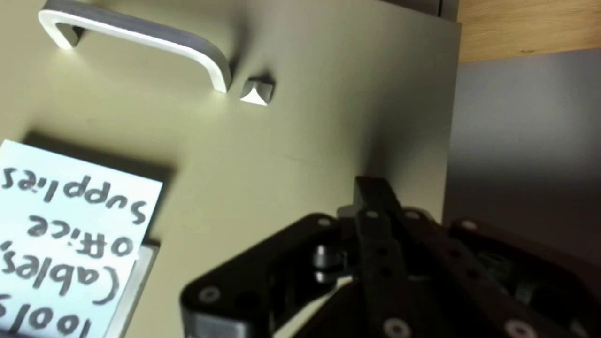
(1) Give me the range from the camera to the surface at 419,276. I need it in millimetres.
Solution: 102 millimetres
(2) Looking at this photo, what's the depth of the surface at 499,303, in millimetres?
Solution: 75 millimetres
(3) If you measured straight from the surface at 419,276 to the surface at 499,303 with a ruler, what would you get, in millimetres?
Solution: 28 millimetres
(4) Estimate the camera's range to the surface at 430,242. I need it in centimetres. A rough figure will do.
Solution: 10 centimetres
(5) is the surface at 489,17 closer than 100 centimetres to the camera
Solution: Yes
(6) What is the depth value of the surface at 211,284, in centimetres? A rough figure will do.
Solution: 9 centimetres
